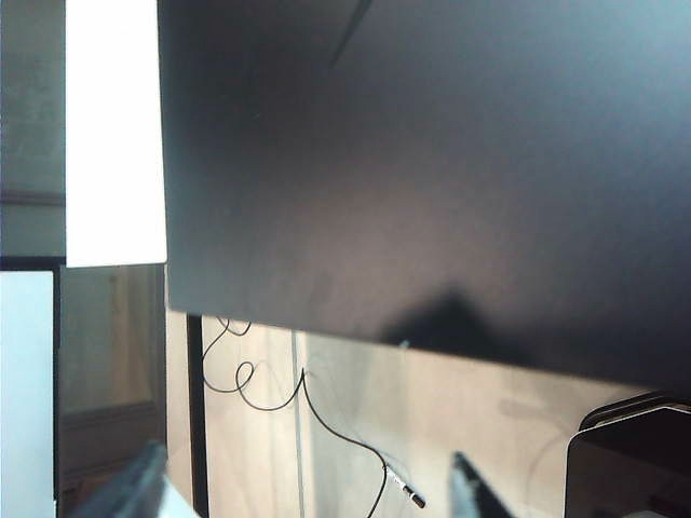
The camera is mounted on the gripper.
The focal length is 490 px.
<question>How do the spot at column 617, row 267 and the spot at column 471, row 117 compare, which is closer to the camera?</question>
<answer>The spot at column 617, row 267</answer>
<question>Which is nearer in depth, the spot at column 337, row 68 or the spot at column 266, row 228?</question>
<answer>The spot at column 337, row 68</answer>
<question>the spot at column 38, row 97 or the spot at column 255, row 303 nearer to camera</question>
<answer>The spot at column 255, row 303</answer>
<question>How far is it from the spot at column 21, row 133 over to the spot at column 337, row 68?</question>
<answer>~2.384 meters</answer>
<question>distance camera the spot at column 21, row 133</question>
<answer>~2.039 meters</answer>
